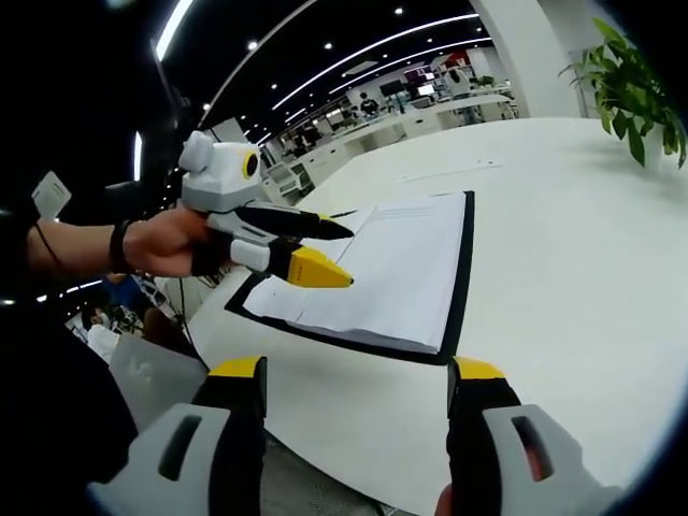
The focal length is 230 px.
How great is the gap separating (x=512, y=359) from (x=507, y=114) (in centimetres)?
525.0

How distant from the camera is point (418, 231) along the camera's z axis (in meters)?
0.33

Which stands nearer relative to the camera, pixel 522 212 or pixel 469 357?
pixel 469 357

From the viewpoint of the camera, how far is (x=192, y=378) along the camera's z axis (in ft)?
0.94

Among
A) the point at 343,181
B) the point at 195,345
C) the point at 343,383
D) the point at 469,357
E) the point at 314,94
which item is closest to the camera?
the point at 469,357

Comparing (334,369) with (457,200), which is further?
(457,200)

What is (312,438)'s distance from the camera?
0.536ft

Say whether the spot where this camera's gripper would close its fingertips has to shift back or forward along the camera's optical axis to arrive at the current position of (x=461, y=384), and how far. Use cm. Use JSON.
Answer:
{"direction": "back", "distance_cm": 5.0}

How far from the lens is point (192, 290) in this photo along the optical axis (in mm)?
1440

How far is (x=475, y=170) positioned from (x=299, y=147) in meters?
5.13

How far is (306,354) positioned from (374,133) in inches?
142.27

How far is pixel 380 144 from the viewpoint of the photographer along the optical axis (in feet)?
10.78

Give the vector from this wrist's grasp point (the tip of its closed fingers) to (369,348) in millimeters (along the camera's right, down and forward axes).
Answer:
(13, 26, 97)

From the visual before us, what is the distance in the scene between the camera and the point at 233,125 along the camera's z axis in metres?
3.85

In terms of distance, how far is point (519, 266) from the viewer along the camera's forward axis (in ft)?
0.66

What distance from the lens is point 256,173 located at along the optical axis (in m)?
0.21

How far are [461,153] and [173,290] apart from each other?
2.04m

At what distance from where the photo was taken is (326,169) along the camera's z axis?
276.7 centimetres

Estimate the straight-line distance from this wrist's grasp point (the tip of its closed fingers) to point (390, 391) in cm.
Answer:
7.6

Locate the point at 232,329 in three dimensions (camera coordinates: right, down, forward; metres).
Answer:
(-0.225, 0.124, 0.372)

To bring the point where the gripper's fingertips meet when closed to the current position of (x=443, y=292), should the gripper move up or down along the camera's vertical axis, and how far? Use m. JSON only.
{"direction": "up", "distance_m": 0.032}

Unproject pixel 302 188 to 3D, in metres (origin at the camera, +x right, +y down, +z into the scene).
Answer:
(-0.745, -1.119, 3.219)

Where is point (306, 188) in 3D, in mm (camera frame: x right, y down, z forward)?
(-707, -1162, 3351)

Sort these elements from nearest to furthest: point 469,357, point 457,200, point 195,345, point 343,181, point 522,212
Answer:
point 469,357 < point 522,212 < point 457,200 < point 195,345 < point 343,181

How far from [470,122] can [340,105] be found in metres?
3.31

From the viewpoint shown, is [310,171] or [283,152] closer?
[310,171]

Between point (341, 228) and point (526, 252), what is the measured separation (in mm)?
226
